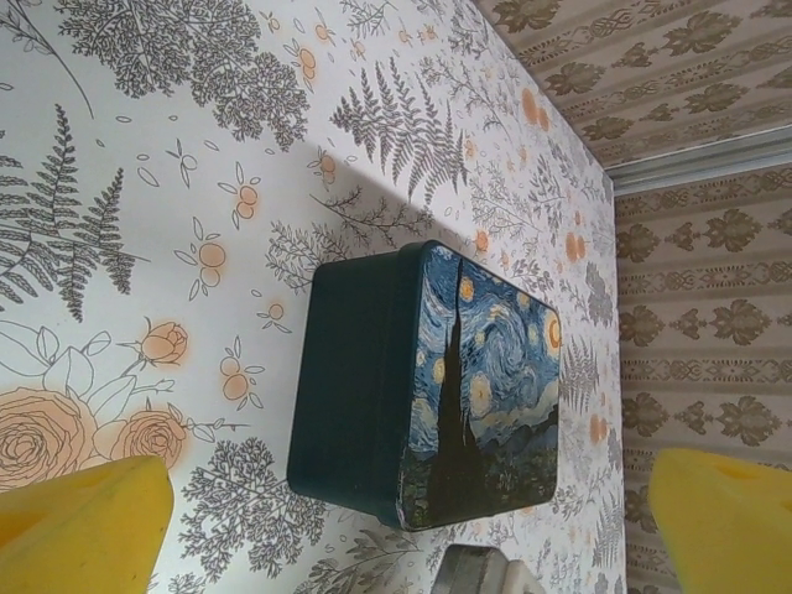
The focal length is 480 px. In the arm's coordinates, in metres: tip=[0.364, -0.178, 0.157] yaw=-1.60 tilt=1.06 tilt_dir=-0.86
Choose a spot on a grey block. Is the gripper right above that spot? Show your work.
Grey block: at (485, 572)
Going straight down, the gripper lands at: (106, 433)
Gap right in the picture ~ 0.097 m
Gap up in the picture ~ -0.053 m
Picture right, in the arm's axes = (cos(yaw), sin(yaw)) = (cos(-1.60), sin(-1.60)) = (-0.029, -1.000)
Picture up, in the arm's axes = (-sin(yaw), cos(yaw)) = (1.000, -0.029)
Move = gap right * picture right + gap up * picture up = 0.097 * (-0.029, -1.000) + (-0.053) * (1.000, -0.029) = (-0.056, -0.095) m
Target = tip + move = (0.364, -0.178) + (-0.056, -0.095) = (0.308, -0.273) m
Distance to move = sqrt((-0.056)**2 + (-0.095)**2) = 0.110 m
Lined up (within 0.02 m)? 0.110 >= 0.02, so no
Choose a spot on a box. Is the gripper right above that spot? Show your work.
Box: at (427, 384)
Going straight down, the gripper lands at: (106, 433)
Gap right in the picture ~ 0.100 m
Gap up in the picture ~ 0.017 m
Picture right, in the arm's axes = (cos(yaw), sin(yaw)) = (cos(-1.60), sin(-1.60)) = (-0.029, -1.000)
Picture up, in the arm's axes = (-sin(yaw), cos(yaw)) = (1.000, -0.029)
Move = gap right * picture right + gap up * picture up = 0.100 * (-0.029, -1.000) + 0.017 * (1.000, -0.029) = (0.014, -0.100) m
Target = tip + move = (0.364, -0.178) + (0.014, -0.100) = (0.378, -0.278) m
Distance to move = sqrt(0.014**2 + (-0.100)**2) = 0.101 m
Lined up (within 0.02 m)? 0.101 >= 0.02, so no
